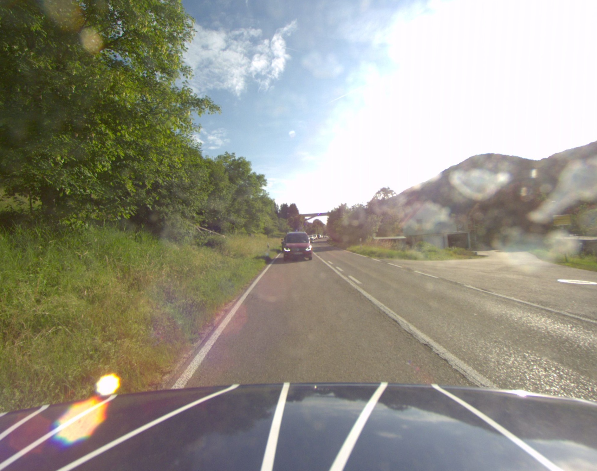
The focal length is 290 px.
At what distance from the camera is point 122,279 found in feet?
24.6

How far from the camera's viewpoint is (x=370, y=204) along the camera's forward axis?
37341 millimetres

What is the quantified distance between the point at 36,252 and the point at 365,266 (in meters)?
12.0

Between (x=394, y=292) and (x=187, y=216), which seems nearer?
(x=394, y=292)

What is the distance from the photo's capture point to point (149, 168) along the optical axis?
1115cm

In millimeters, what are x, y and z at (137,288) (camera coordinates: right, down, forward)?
(-4203, 1381, 7339)

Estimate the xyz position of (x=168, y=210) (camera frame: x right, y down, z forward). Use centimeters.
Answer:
(-607, -118, 1321)

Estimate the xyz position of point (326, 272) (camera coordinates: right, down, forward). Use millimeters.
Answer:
(1176, 1591, 12338)

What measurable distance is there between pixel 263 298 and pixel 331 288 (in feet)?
7.27

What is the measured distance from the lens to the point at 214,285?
30.2 feet

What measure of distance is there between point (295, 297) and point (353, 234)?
25.7 metres

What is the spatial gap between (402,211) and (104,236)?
3568 cm

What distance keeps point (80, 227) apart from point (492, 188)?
2297 inches

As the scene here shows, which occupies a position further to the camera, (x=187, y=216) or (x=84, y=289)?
(x=187, y=216)

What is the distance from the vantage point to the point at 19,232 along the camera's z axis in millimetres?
6800

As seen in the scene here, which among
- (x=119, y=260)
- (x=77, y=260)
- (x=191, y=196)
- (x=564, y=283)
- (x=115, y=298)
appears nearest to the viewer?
(x=115, y=298)

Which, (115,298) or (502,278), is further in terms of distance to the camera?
(502,278)

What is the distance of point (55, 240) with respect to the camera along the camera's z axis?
24.3 feet

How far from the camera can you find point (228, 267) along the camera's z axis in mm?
12727

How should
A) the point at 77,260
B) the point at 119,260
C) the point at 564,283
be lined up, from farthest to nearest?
the point at 564,283 > the point at 119,260 > the point at 77,260

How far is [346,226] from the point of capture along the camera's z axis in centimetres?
4101

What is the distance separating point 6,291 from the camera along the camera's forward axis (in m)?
4.85

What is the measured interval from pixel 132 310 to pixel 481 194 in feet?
191
